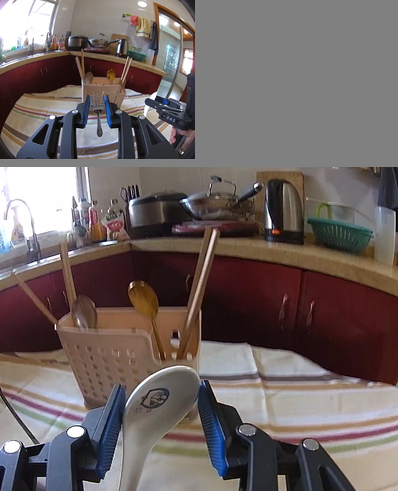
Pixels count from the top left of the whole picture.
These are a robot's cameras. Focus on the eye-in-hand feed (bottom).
(1) I'd like the distance from the camera to the spot at <86, 384>. Measure in millimetres.
Solution: Estimated at 278 mm.
(2) Am I right that the white ceramic soup spoon near <155, 412> is closer to the camera than the gold spoon near <144, 300>, or not? Write 1 for yes and 0 for no.
Solution: 1
(3) Is the steel spoon near <84, 313> nearer to the point the photo was taken from than the spot at <123, 198>? Write 1 for yes and 0 for no.
Solution: 1
(4) I need to know if the spot at <188, 435> is closer than 200 mm to the camera. Write 1 for yes and 0 for no.
Solution: 0
(5) The gold spoon near <144, 300> is how far from the steel spoon near <84, 313> in millimetres?
Solution: Looks like 89 mm.
(6) Which is further into the scene, the spot at <38, 355> or the spot at <243, 449>?
Solution: The spot at <38, 355> is the more distant one.
(7) which one is more distant the spot at <124, 313> or the spot at <29, 355>
Solution: The farther one is the spot at <29, 355>.
